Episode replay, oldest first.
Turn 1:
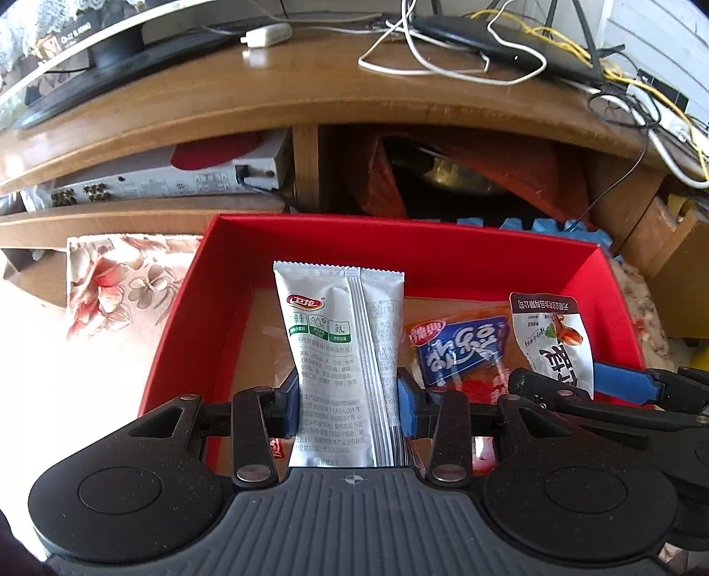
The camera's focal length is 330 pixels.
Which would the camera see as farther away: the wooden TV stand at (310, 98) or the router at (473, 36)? router
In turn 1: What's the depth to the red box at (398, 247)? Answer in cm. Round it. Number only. 21
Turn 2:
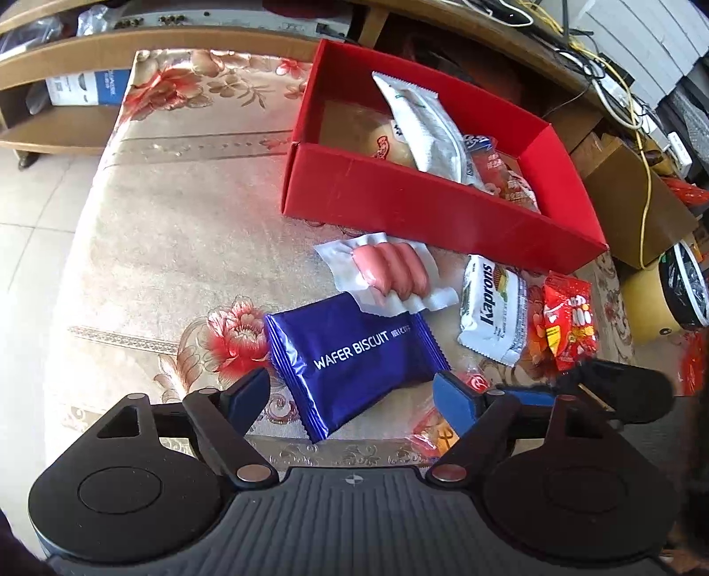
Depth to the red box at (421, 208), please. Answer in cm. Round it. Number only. 21
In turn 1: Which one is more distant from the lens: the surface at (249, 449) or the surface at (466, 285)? surface at (466, 285)
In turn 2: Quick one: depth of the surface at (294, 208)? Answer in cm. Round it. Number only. 22
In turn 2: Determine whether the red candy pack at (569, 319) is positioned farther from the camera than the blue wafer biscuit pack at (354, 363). yep
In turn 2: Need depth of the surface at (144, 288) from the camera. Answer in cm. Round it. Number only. 18
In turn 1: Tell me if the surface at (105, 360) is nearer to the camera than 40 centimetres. yep
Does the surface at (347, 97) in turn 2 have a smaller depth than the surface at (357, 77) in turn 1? nope
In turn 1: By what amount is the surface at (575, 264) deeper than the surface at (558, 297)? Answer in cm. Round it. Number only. 4
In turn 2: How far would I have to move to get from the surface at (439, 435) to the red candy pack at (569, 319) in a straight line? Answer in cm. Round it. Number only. 16
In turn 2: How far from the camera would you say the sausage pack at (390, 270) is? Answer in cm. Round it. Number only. 21
